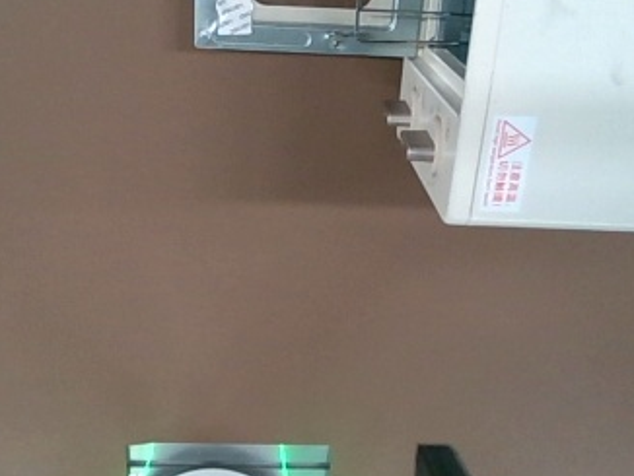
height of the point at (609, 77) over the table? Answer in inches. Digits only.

8.2

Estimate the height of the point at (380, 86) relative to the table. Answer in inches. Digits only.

0.0

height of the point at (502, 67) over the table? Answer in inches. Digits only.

8.2

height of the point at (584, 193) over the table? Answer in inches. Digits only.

8.1

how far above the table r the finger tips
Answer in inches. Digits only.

18.1

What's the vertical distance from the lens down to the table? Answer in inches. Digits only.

23.1

